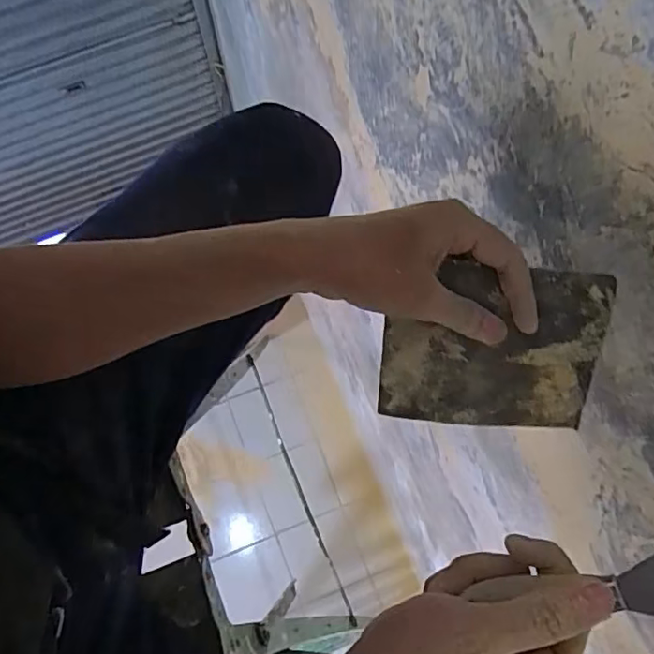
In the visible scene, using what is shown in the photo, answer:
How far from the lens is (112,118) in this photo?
7.056ft

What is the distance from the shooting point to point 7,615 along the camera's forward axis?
0.328m

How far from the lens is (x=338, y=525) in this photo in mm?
2341

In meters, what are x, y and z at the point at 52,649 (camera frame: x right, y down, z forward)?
(-0.172, 0.203, 0.349)

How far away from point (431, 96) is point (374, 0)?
0.136 m

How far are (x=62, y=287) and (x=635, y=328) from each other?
0.368m

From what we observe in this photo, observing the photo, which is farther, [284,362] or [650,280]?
[284,362]

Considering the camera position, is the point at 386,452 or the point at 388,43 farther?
the point at 386,452

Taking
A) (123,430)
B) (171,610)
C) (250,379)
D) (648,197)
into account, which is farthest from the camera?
(250,379)

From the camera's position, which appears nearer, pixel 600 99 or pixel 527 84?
pixel 600 99

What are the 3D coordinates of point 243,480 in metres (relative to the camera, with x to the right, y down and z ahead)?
(-0.369, 0.681, 2.476)

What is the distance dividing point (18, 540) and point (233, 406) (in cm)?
214.5

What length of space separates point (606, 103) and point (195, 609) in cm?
50.8

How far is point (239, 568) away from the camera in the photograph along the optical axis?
2.352 meters

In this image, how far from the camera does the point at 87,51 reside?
1856mm

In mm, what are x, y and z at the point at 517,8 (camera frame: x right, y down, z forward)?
(123, -204, 369)

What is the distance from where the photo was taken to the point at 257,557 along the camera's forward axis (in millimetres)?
2368

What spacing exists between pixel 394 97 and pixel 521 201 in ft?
0.836

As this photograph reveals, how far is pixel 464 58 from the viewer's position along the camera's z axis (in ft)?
1.497

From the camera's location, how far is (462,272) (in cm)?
35.5

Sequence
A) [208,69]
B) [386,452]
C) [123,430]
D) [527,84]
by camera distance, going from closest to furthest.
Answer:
[527,84] < [123,430] < [386,452] < [208,69]

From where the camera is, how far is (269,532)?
7.858ft

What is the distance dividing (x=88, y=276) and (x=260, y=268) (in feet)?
0.347
